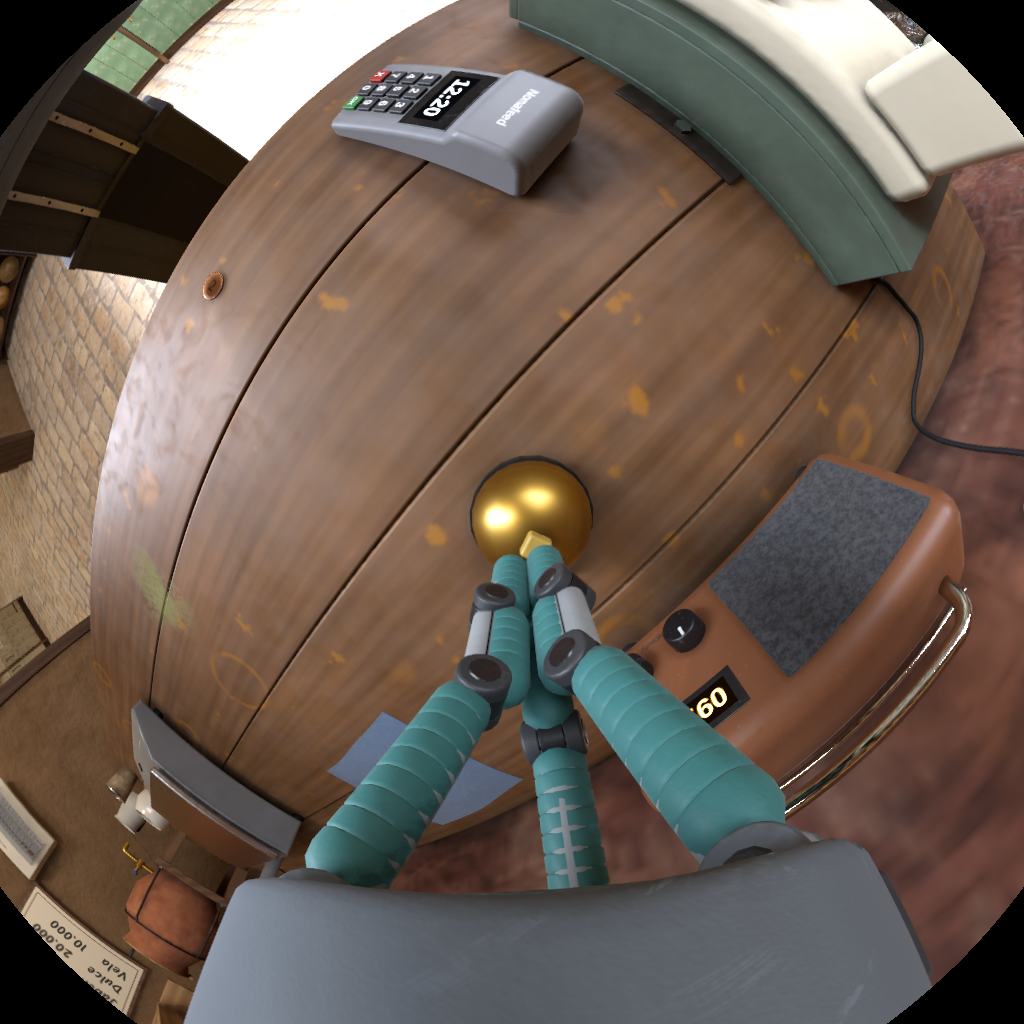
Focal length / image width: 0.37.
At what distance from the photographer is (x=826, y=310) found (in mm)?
211

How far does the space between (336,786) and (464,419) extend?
1.615 ft

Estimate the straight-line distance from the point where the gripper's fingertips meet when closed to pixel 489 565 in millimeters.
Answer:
116

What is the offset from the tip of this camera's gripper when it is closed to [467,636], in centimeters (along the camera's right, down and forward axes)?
(-4.4, 7.0, 13.2)

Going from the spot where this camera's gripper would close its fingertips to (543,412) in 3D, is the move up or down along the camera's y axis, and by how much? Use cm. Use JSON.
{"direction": "up", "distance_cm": 9.6}

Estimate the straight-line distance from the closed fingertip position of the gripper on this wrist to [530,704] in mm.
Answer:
67

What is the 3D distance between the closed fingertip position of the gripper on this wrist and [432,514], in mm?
124

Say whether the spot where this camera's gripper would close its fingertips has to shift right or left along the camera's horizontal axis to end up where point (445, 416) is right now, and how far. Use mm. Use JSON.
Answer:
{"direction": "left", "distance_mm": 52}

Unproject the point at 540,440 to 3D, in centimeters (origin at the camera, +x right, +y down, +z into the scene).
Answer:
(1.9, -4.7, 25.0)

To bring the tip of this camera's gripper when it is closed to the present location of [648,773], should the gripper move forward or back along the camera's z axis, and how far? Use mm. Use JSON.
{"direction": "back", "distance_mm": 116}

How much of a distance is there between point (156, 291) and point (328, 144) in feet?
5.422

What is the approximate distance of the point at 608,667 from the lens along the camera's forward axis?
0.247 feet

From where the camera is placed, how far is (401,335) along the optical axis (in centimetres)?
22.8

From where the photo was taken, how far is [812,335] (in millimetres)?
219

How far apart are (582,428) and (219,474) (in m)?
0.294

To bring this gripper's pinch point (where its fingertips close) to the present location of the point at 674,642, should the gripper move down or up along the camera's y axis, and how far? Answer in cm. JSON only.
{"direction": "down", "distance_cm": 5.3}

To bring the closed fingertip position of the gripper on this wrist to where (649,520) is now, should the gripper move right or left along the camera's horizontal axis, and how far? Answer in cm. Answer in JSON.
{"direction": "right", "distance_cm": 9.2}

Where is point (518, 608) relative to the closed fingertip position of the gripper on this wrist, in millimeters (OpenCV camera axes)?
(-6, 4, -27)

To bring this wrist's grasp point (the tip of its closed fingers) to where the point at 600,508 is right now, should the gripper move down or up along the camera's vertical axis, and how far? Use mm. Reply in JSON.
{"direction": "up", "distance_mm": 33}

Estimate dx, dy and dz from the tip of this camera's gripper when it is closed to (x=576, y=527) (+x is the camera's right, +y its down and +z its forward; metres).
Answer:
(0.030, -0.022, 0.063)
